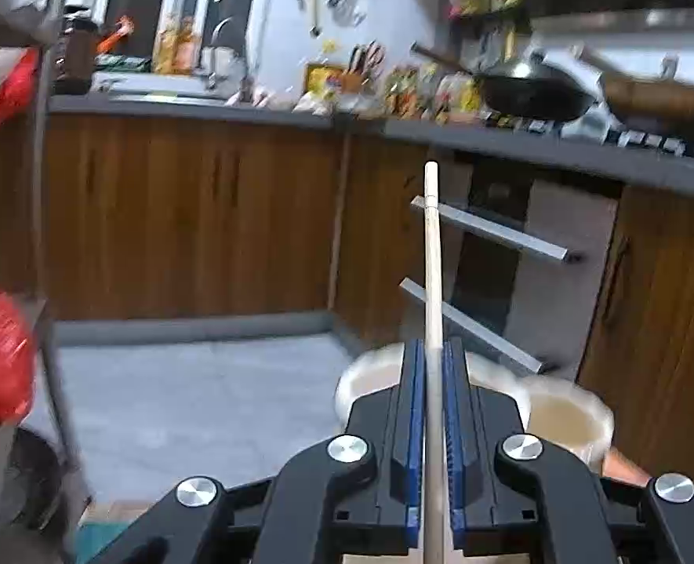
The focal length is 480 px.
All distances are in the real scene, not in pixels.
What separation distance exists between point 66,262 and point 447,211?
3.784ft

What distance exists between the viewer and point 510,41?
1504 mm

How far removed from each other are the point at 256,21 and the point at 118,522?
2.086 metres

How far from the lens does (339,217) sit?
165.6cm

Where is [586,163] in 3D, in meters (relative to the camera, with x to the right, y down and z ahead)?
(0.380, -0.188, 0.690)

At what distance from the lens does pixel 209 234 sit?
1.496 m

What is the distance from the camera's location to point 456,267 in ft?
3.505

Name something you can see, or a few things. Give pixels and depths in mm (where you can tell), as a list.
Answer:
- single wooden chopstick (432, 274)
- white ceramic utensil holder (565, 415): 273 mm

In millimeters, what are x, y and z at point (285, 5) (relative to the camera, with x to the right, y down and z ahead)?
(-307, -1178, 1839)

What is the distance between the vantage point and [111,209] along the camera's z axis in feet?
4.405

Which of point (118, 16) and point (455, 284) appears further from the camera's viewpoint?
point (118, 16)

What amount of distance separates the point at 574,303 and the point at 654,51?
34.61 inches

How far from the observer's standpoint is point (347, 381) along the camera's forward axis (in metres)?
0.216

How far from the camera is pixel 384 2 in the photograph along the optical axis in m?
1.838

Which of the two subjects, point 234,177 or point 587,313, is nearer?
point 587,313

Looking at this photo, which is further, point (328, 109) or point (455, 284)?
point (328, 109)

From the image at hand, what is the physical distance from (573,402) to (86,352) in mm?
1535

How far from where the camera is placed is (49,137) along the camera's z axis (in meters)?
1.188
